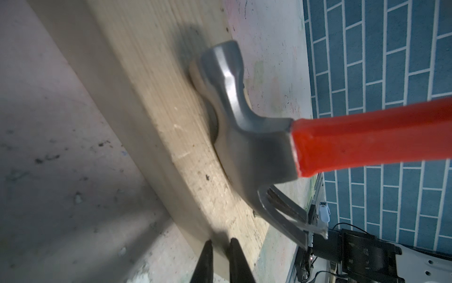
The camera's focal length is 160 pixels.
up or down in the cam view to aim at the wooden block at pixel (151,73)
up
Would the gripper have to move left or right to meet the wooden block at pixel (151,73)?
left
